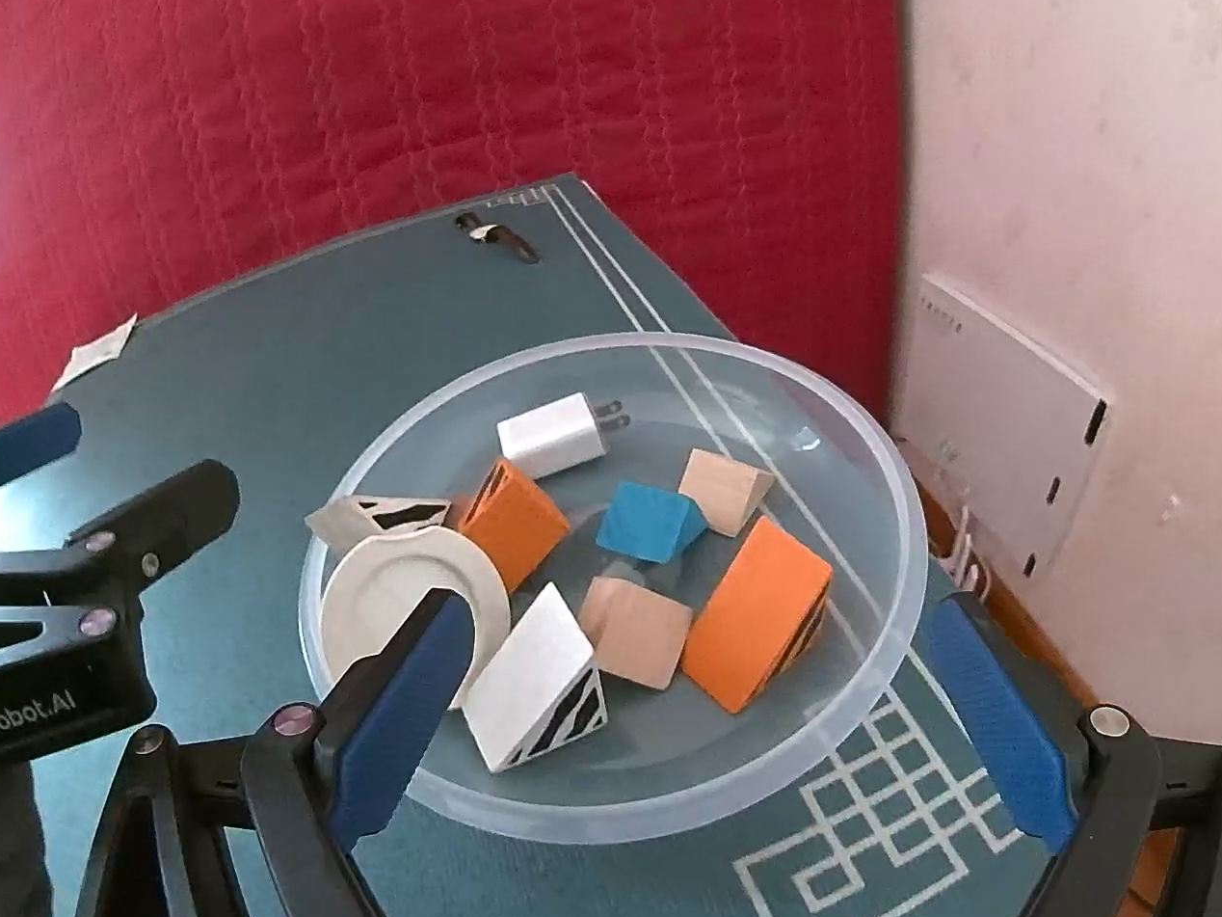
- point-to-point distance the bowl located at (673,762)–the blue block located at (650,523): 8 centimeters
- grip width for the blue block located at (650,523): 3 centimeters
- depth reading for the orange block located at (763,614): 17 centimeters
